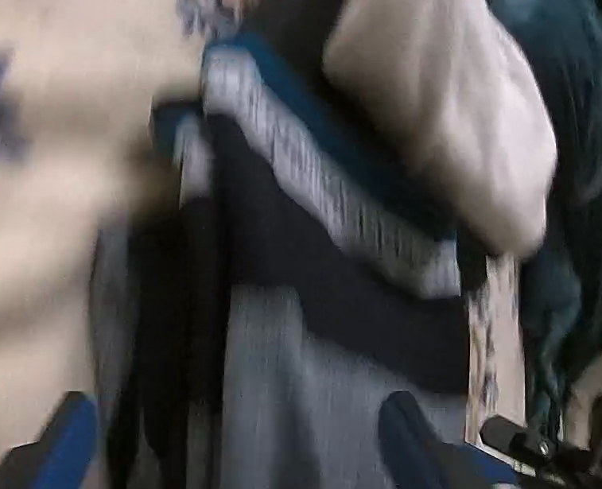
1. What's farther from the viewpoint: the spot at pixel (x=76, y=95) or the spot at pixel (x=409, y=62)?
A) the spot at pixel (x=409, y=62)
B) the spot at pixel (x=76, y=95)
A
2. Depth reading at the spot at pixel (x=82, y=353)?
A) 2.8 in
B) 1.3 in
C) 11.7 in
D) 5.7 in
D
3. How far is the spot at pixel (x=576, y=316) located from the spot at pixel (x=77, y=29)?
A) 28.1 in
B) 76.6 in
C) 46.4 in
A
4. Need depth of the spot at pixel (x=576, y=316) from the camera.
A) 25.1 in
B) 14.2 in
A
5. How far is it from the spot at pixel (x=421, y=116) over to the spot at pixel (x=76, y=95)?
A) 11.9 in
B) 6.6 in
B
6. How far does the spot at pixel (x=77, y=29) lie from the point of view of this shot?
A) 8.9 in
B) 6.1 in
B
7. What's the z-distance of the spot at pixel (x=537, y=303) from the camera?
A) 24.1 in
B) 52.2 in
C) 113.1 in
A
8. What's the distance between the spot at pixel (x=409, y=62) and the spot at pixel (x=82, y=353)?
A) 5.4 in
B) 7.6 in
B
